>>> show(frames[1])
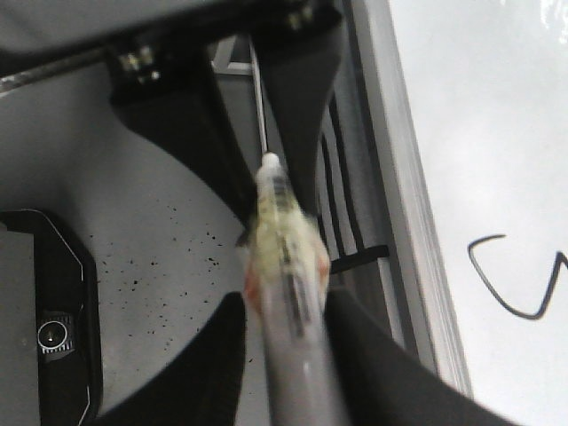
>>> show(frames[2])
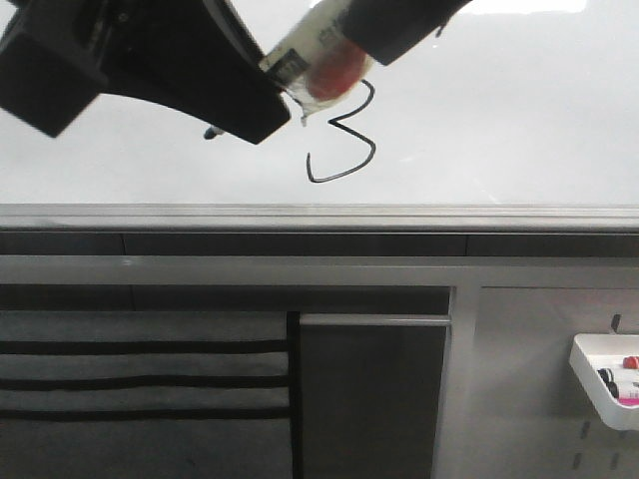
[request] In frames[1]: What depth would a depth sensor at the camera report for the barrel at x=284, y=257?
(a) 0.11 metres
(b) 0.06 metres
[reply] a
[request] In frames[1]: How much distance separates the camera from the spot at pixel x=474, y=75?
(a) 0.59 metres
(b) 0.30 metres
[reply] b
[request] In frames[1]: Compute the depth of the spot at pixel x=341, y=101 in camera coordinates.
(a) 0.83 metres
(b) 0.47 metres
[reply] b
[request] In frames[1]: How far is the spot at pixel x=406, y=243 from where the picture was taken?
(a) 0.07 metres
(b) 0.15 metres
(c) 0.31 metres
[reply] c
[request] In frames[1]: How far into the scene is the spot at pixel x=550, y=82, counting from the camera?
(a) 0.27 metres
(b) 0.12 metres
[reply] a
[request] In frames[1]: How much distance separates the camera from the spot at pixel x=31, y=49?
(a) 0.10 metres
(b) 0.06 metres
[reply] a
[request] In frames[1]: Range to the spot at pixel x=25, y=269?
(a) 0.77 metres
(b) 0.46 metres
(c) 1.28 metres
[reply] a
